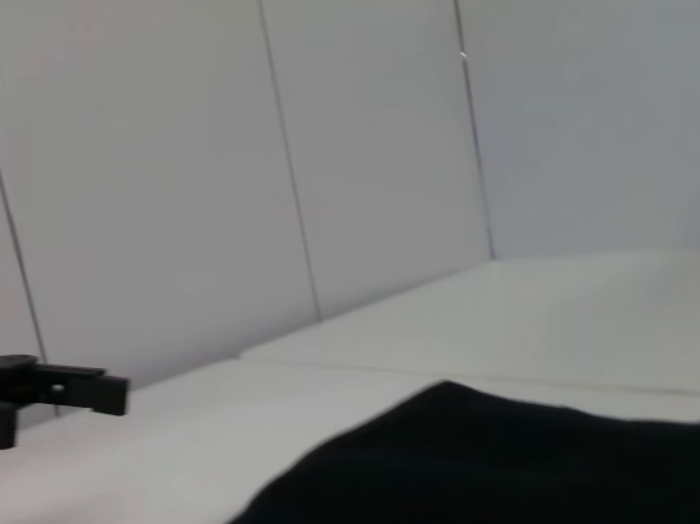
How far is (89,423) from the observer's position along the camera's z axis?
30.13 inches

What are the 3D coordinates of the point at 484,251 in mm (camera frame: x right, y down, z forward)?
(239, -19, 1335)

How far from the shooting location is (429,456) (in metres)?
0.51

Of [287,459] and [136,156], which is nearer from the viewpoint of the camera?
[287,459]

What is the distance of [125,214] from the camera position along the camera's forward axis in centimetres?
93.3

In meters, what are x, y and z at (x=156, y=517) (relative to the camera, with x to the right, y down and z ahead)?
(-0.127, 0.167, 0.492)

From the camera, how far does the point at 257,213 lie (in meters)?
1.06

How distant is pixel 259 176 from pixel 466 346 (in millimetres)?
424

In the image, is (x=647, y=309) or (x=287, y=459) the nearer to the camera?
(x=287, y=459)

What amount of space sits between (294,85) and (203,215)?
0.805 ft

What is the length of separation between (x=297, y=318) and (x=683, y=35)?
658mm

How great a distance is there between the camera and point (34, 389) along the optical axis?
0.48 meters

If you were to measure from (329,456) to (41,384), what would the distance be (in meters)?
0.20

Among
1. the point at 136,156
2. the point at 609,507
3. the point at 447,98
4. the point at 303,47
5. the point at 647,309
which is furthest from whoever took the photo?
the point at 447,98

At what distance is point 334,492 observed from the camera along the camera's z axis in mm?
475

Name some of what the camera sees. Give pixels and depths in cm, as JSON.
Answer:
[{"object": "shirt", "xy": [491, 483], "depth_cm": 44.5}]

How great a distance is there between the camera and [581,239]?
1209 mm

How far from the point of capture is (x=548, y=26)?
1158mm
